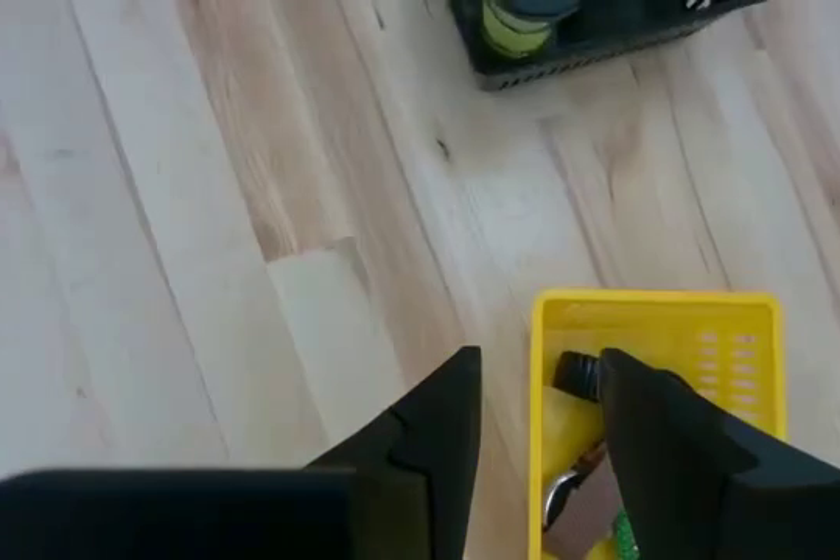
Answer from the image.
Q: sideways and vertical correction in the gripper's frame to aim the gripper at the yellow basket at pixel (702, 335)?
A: 3.8 inches right, 2.3 inches down
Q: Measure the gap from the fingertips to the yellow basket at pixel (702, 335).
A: approximately 6.9 inches
